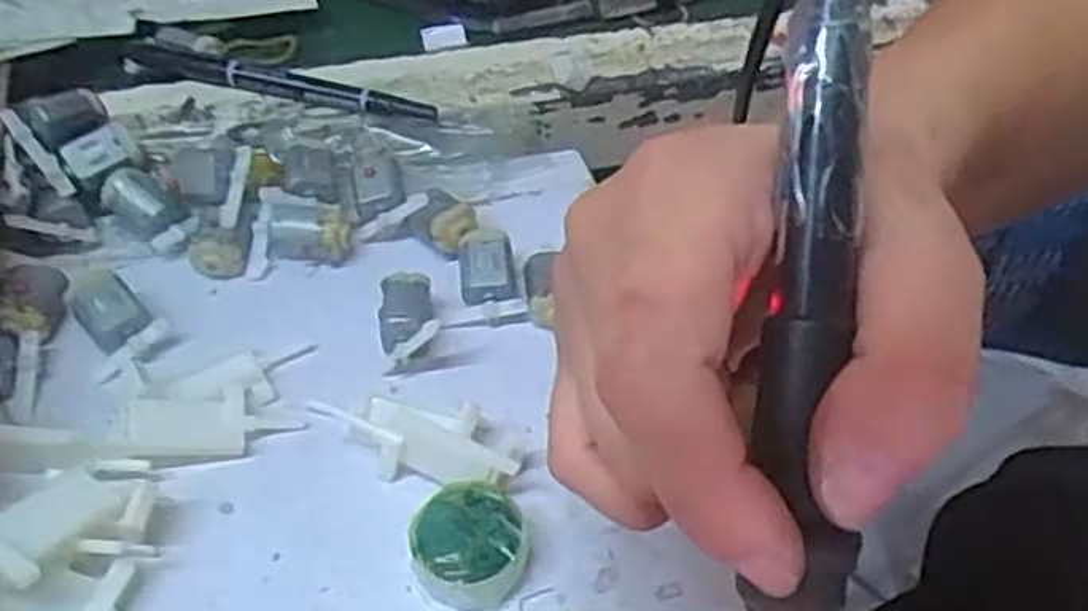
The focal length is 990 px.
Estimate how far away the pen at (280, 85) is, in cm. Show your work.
Edges: (126, 51), (438, 116)
Physical size parallel to the image plane ~ 13.4 cm
Apparent size = sqrt((438 - 126)**2 + (116 - 51)**2) = 319 px
Depth = focal length * physical size / apparent size = 990 * 13.4 / 319 = 41.6 cm
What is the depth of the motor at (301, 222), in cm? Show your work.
Edges: (267, 228), (351, 228)
Physical size parallel to the image plane ~ 3.2 cm
Apparent size = 351 - 267 = 84 px
Depth = focal length * physical size / apparent size = 990 * 3.2 / 84 = 37.7 cm
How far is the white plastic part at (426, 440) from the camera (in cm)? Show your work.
Edges: (306, 402), (520, 467)
Physical size parallel to the image plane ~ 7.0 cm
Apparent size = sqrt((520 - 306)**2 + (467 - 402)**2) = 224 px
Depth = focal length * physical size / apparent size = 990 * 7.0 / 224 = 30.9 cm
